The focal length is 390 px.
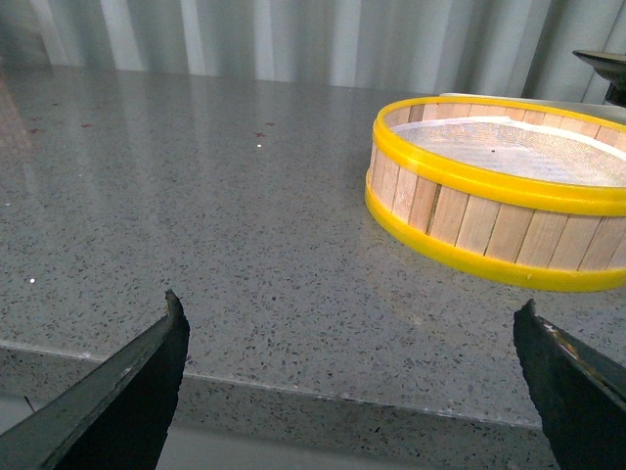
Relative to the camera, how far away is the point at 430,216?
0.25m

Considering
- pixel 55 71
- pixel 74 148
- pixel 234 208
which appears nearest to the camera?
pixel 234 208

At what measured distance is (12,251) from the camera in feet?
0.81

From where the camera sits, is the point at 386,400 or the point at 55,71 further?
the point at 55,71

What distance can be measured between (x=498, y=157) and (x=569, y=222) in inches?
6.45

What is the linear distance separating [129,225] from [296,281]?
135 mm

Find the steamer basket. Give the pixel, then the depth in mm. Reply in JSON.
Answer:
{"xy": [489, 220], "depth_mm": 226}

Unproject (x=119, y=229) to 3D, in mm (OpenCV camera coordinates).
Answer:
(-136, -8, 273)

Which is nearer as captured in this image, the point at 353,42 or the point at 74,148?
the point at 74,148

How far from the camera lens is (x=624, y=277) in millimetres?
235

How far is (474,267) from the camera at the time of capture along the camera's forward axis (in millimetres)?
241

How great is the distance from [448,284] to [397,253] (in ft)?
0.14

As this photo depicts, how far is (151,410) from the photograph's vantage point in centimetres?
8.0

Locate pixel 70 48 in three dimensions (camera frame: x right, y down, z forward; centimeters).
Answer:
(-49.4, -39.2, 78.9)

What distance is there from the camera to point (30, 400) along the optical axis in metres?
0.20

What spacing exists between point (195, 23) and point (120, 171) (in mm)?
486

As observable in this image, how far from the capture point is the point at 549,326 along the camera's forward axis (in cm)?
9.0

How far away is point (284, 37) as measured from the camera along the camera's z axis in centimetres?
72.4
